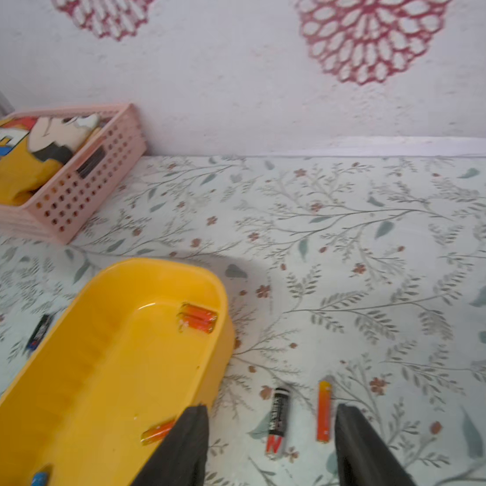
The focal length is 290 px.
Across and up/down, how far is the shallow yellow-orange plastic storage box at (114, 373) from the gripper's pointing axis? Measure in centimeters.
16 cm to the left; 15 cm down
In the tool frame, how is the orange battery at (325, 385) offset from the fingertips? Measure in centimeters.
5 cm to the right; 12 cm down; 12 cm forward
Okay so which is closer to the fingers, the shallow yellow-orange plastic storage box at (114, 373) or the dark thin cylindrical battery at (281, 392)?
the dark thin cylindrical battery
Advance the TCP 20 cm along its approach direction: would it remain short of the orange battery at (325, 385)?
no
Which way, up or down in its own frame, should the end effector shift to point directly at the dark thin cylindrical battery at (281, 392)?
down
